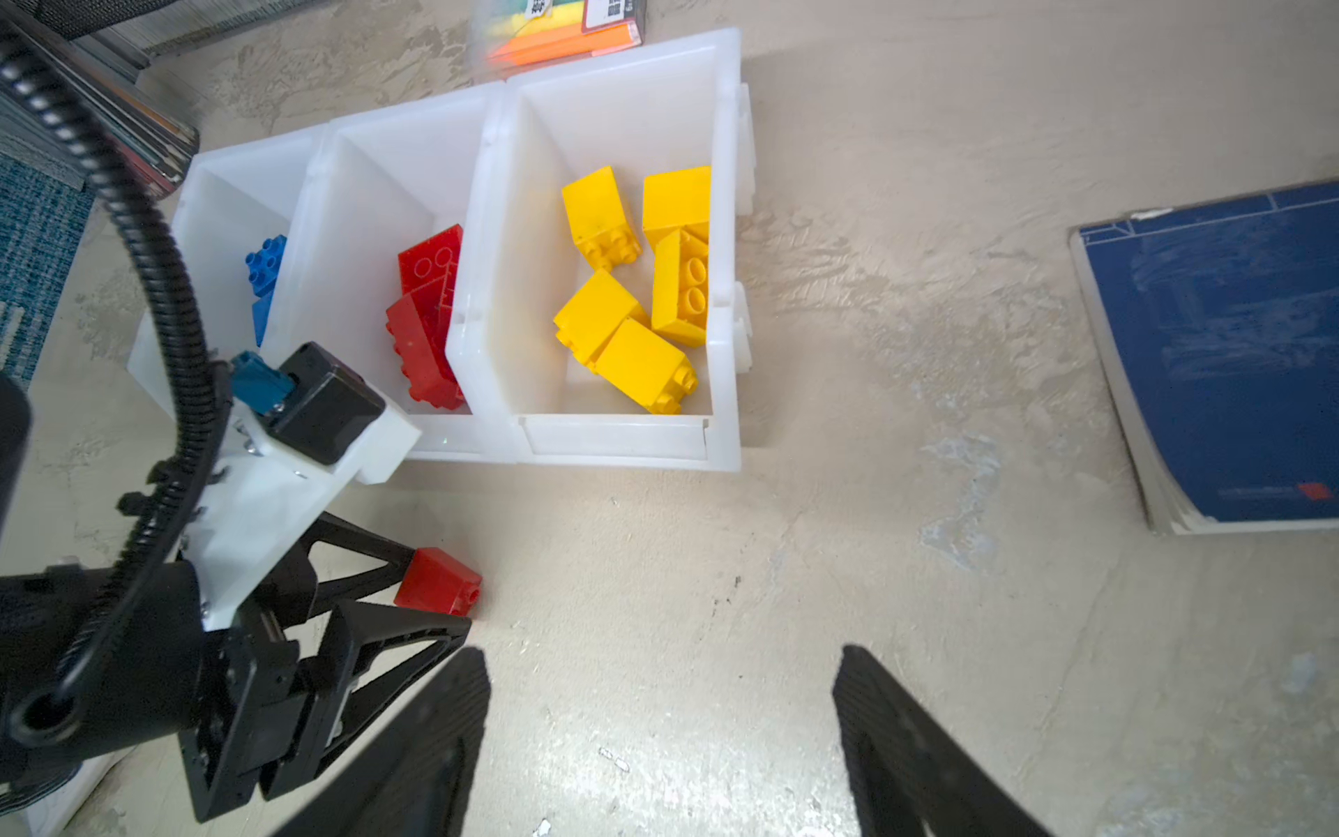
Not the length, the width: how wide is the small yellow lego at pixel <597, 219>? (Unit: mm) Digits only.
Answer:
32
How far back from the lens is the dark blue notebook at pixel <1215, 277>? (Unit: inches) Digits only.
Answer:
7.7
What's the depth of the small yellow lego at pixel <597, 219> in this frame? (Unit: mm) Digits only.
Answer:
263
